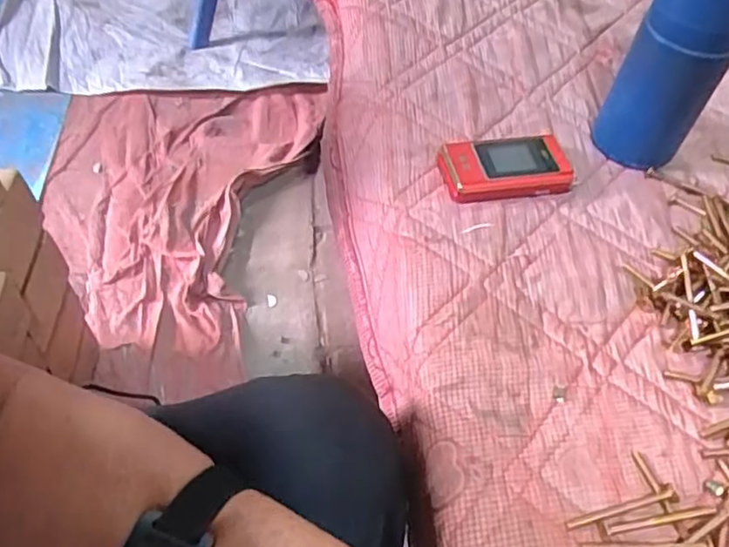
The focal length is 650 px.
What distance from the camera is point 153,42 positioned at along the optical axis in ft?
4.201

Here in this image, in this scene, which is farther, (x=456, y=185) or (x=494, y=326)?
(x=456, y=185)

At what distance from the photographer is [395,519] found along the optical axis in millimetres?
408

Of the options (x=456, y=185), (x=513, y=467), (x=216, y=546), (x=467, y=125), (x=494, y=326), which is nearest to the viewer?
(x=216, y=546)

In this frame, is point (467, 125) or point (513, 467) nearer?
point (513, 467)

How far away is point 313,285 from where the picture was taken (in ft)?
3.391

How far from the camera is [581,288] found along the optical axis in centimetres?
47.4

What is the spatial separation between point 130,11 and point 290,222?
0.599 m

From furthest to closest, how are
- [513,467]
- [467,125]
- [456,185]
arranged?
[467,125] > [456,185] > [513,467]

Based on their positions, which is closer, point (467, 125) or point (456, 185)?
point (456, 185)

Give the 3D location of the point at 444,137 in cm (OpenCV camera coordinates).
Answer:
(6.9, -11.8, 56.2)

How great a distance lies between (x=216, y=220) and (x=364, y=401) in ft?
2.393

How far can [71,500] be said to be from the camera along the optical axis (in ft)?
0.976

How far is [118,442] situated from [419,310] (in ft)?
0.717

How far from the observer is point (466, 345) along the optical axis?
17.17 inches

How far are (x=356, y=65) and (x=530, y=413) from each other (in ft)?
1.274

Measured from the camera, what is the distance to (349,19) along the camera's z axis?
2.241ft

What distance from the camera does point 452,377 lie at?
42.3 centimetres

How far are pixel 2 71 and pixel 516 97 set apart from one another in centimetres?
105.5

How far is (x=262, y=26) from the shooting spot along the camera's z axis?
1.376 metres

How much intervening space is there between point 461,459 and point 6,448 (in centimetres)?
24.4

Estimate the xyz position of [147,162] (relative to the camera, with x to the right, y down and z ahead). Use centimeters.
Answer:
(-37.7, -19.3, 113.1)

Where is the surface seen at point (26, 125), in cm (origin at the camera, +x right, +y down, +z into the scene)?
(-60.3, -26.4, 115.9)
